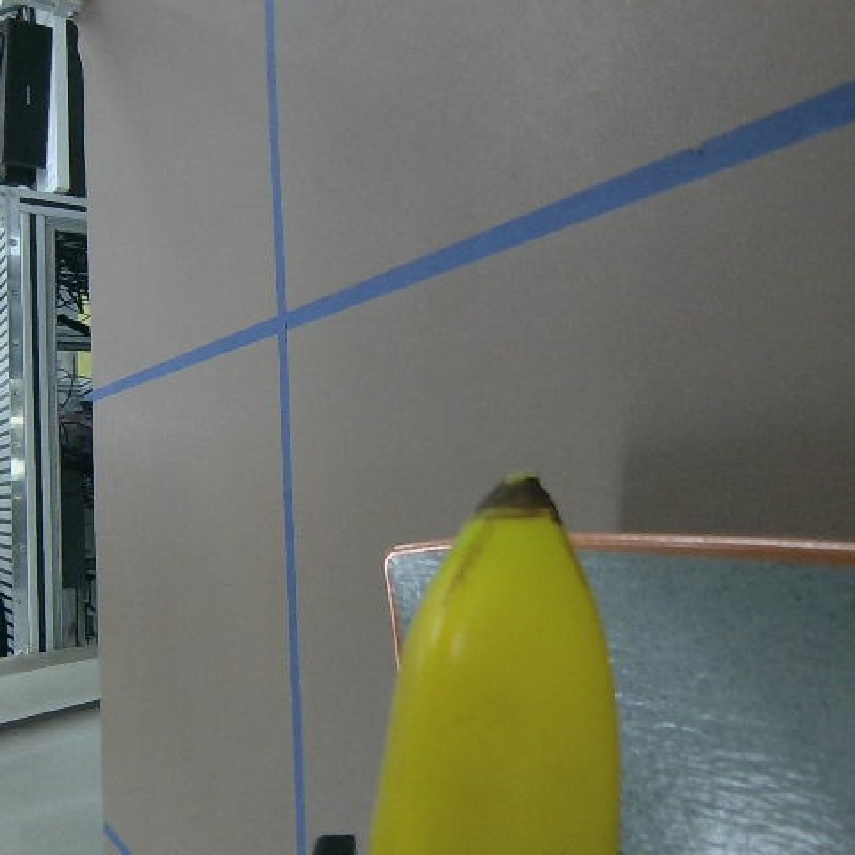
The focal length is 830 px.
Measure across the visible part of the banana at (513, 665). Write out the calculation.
True size ≈ 3.6 cm
Edges: (401, 665), (610, 665)
Apparent size = 610 - 401 = 209 px
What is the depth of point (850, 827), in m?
0.166
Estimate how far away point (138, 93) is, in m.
0.663
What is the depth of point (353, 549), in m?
0.402
